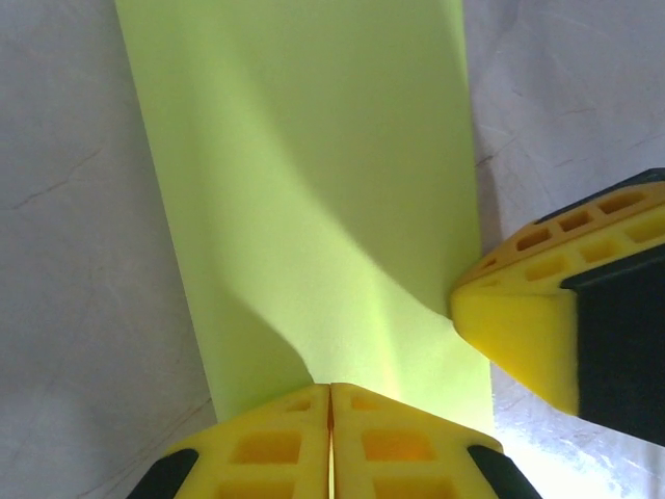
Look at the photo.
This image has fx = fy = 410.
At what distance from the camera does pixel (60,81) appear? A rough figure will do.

About 7 centimeters

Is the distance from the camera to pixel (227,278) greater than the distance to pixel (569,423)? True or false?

False

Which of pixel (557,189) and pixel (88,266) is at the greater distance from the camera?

Pixel (557,189)

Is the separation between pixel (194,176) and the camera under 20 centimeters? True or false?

True

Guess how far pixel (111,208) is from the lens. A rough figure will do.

About 7 centimeters

